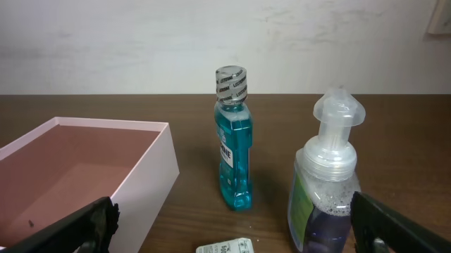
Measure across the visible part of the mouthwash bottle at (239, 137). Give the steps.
Actual size ≈ 3.5 cm
Endpoints: (219, 139), (251, 136)
Size in the image = √((251 − 219)² + (139 − 136)²) = 32 px
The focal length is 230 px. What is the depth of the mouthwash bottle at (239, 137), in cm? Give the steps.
Distance = focal length × actual size ÷ size in the image = 230 × 3.5 ÷ 32 = 25.2 cm
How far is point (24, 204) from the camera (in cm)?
31.2
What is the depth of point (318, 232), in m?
0.19
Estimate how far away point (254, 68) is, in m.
0.59
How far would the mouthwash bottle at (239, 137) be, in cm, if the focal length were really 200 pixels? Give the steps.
Distance = focal length × actual size ÷ size in the image = 200 × 3.5 ÷ 32 = 21.9 cm
